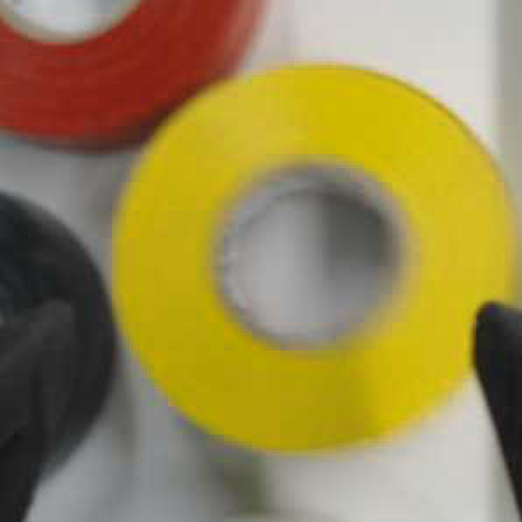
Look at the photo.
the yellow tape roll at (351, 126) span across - 2.9 inches
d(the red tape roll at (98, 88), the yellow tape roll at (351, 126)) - 1.9 inches
